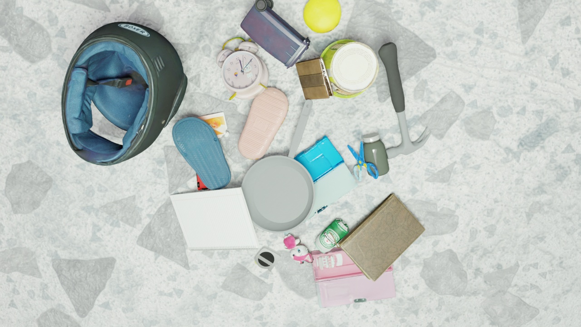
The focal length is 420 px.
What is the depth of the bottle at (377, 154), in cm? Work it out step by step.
Edge pixels: (371, 133), (379, 176)
Real size ≈ 11.7 cm
Apparent size = √((379 − 371)² + (176 − 133)²) = 44 px
Depth = focal length × real size ÷ apparent size = 420 × 11.7 ÷ 44 = 111.7 cm
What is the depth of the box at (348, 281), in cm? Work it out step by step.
Edge pixels: (314, 276), (393, 276)
Real size ≈ 23.3 cm
Apparent size = 393 − 314 = 79 px
Depth = focal length × real size ÷ apparent size = 420 × 23.3 ÷ 79 = 123.9 cm
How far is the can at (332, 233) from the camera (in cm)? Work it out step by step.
Edge pixels: (317, 249), (345, 222)
Real size ≈ 10.9 cm
Apparent size = √((345 − 317)² + (249 − 222)²) = 39 px
Depth = focal length × real size ÷ apparent size = 420 × 10.9 ÷ 39 = 117.4 cm
